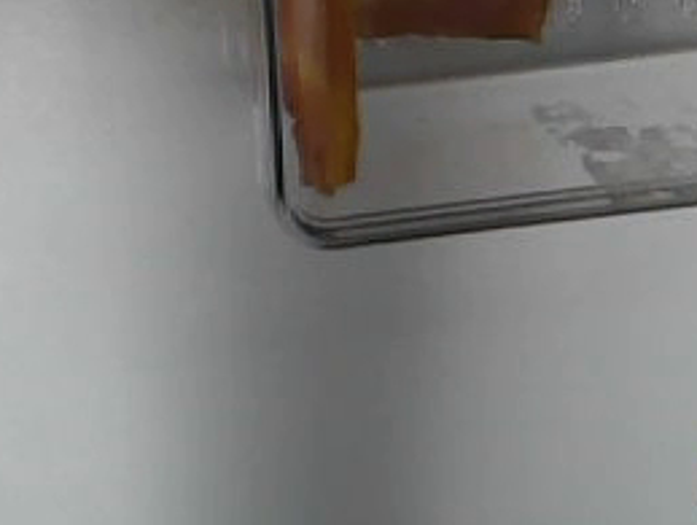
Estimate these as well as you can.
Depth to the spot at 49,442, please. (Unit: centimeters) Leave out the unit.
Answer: 26.6
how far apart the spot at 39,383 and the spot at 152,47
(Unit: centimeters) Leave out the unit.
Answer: 7.2
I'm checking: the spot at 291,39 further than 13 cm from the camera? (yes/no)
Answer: Yes
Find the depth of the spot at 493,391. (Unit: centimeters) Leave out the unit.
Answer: 27.9
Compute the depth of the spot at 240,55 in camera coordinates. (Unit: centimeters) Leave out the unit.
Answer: 24.0
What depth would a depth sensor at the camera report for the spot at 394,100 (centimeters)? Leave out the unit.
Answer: 24.8
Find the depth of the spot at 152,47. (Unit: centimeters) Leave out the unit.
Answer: 23.6
